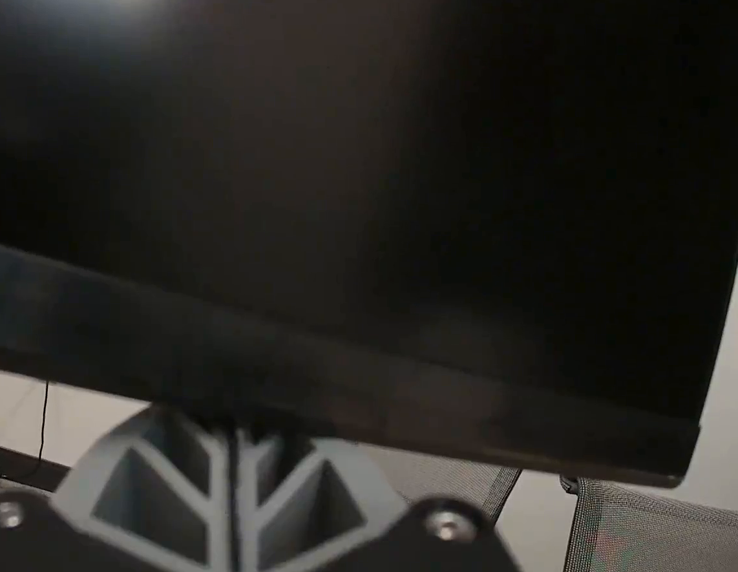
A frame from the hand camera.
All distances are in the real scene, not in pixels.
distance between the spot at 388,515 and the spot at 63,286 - 5.0 cm
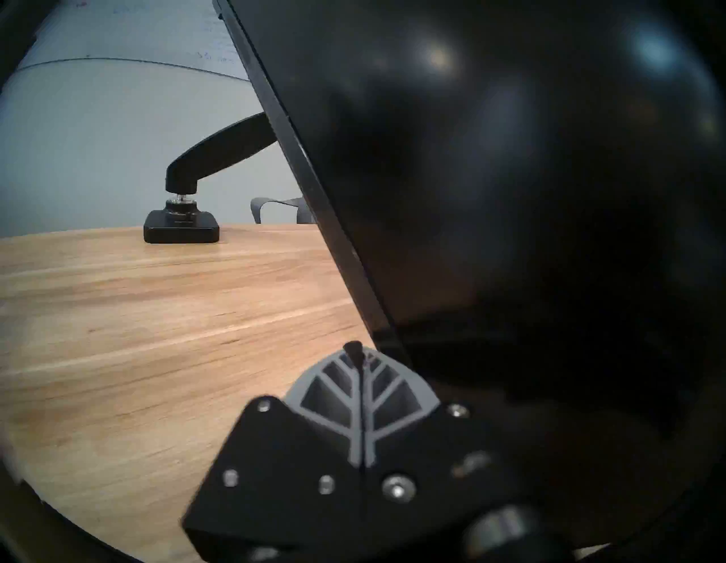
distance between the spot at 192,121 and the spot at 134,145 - 32.5 cm
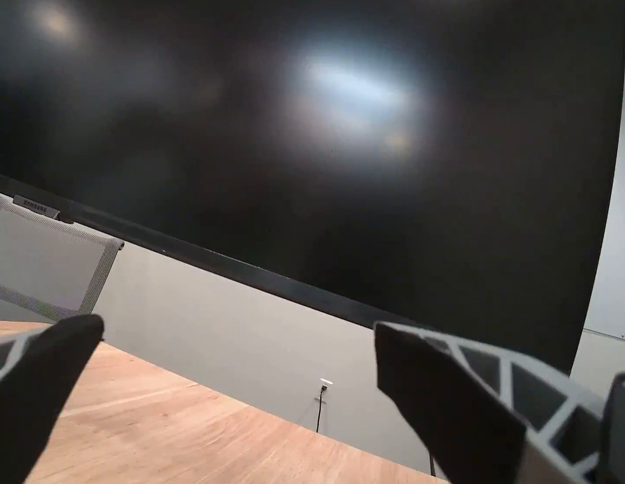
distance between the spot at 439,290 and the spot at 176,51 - 25.9 cm
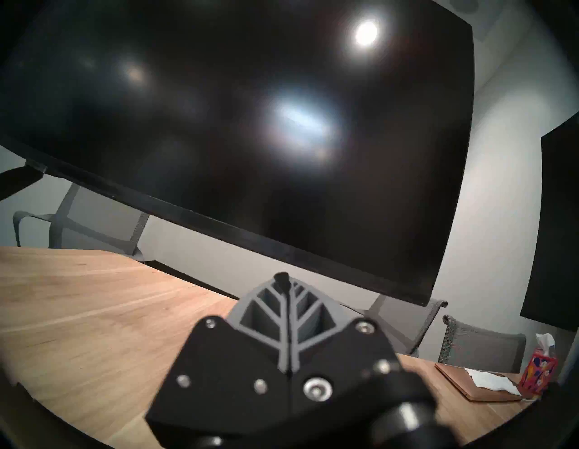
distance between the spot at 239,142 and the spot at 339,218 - 9.9 cm
